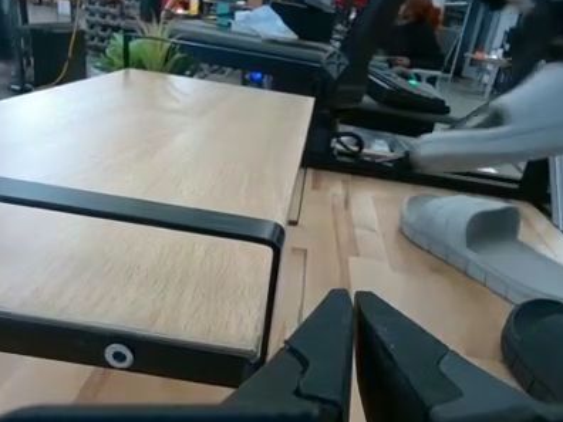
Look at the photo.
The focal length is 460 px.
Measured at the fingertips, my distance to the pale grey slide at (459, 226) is 36.7 centimetres.
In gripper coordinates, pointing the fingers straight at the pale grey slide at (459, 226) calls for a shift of 13.4 centimetres right and 9.6 centimetres down.
